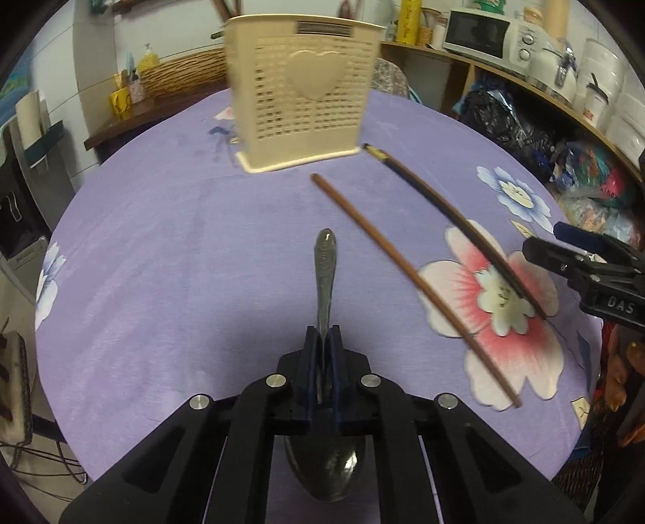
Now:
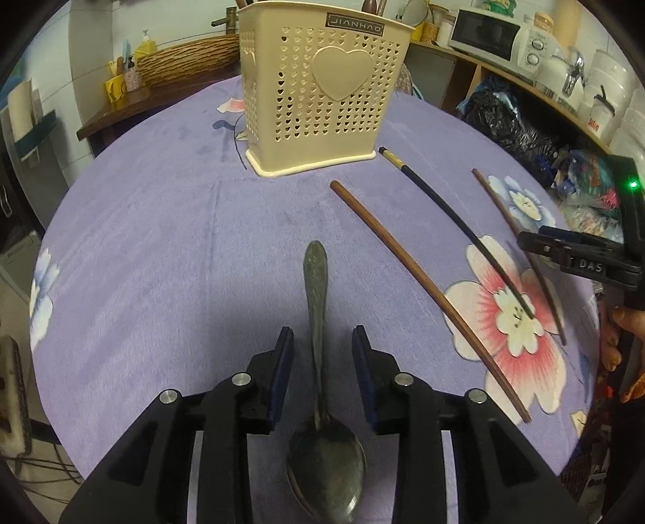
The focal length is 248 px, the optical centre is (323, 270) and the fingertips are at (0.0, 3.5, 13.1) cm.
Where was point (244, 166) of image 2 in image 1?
[233, 165]
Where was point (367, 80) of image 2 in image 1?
[342, 79]
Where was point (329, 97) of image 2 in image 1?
[307, 97]
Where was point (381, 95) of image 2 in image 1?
[358, 92]
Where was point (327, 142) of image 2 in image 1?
[308, 140]
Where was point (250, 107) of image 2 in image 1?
[237, 112]
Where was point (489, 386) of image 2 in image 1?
[470, 366]
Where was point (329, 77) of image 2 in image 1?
[305, 79]
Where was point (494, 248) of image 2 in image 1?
[479, 231]
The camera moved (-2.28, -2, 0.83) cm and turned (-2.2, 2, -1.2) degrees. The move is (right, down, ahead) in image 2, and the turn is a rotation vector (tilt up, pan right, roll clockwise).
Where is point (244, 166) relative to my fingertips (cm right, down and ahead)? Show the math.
Match in image 1: (233, 165)
Lens distortion: too large to triangulate
Depth ≈ 21.4 cm
Right of the camera ≈ -7.6 cm
Down from the camera ≈ -10.0 cm
Offset = (right, down, depth) − fingertips = (-7.6, -10.0, 21.4) − (0.0, 3.5, 13.1) = (-7.6, -13.5, 8.3) cm
Would the fingertips close on that exact spot? no
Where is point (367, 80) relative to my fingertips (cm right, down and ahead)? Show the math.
Match in image 1: (342, 79)
Lens distortion: too large to triangulate
Depth ≈ 16.3 cm
Right of the camera ≈ 3.8 cm
Down from the camera ≈ -16.2 cm
Offset = (right, down, depth) − fingertips = (3.8, -16.2, 16.3) − (0.0, 3.5, 13.1) = (3.8, -19.7, 3.2) cm
Would the fingertips close on that exact spot? no
